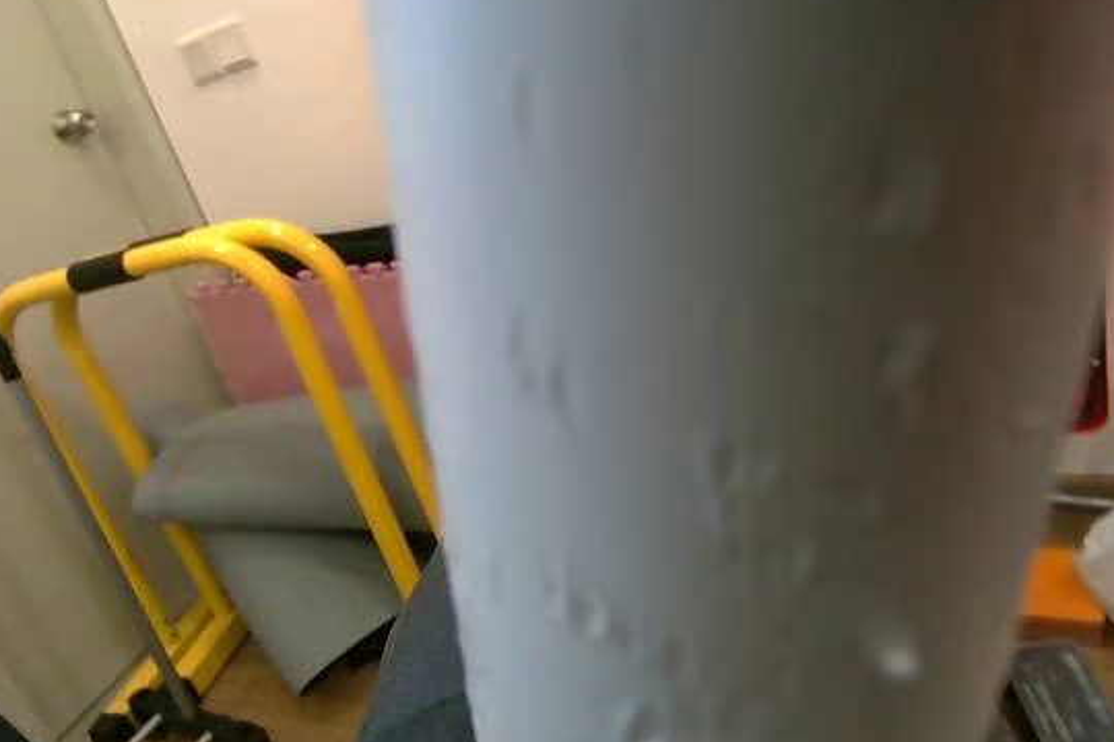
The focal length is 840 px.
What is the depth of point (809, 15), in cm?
5.8
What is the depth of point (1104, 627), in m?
1.001
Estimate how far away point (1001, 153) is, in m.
0.061
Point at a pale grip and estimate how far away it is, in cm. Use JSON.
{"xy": [710, 285], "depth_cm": 4.9}
